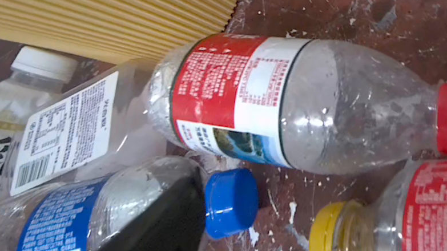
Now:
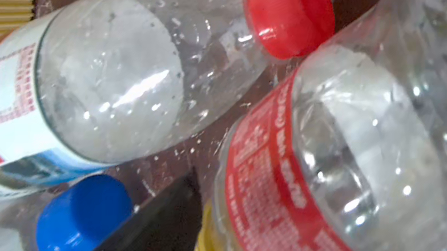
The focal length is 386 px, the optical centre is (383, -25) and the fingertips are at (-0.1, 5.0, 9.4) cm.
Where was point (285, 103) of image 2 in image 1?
out of view
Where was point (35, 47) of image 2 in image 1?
[288, 63]
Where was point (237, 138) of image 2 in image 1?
[420, 183]
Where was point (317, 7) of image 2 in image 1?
out of view
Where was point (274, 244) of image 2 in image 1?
out of view
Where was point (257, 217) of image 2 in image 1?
[428, 249]
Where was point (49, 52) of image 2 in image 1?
[298, 72]
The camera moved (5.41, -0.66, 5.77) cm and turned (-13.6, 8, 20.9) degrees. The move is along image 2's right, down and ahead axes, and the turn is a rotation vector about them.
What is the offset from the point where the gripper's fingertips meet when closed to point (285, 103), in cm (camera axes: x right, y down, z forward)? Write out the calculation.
Match in image 1: out of view, so can't triangulate
Depth ≈ 10.0 cm
Right of the camera ≈ -2.5 cm
Down from the camera ≈ 3.1 cm
Offset = (right, down, depth) - fingertips = (-2.5, 3.1, 10.0) - (-0.1, 5.0, 9.4) = (-2.4, -1.9, 0.6) cm
Is that point where the fingertips would close? maybe
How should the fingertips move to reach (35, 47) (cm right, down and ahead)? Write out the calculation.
Match in image 1: (288, 63)
Lens distortion: small
With the camera's turn undone = (288, 63) rotated by (13.6, -8, -20.9) degrees = (256, 11)
Disparity in x = 256 - 35 = 221 px
Pixels from centre = 256 - 383 = -127 px
Depth = (focal length × move right - pixels from centre × move ahead) / disparity = (386 × 5.41 - (-127) × 5.77) / 221 = (2088.26 - (-732.79)) / 221 = 2821.05 / 221 = 12.8 cm
Right of the camera ≈ -11.6 cm
Down from the camera ≈ 2.2 cm
Offset = (right, down, depth) - fingertips = (-11.6, 2.2, 12.8) - (-0.1, 5.0, 9.4) = (-11.5, -2.8, 3.4) cm
Is that point where the fingertips would close? no
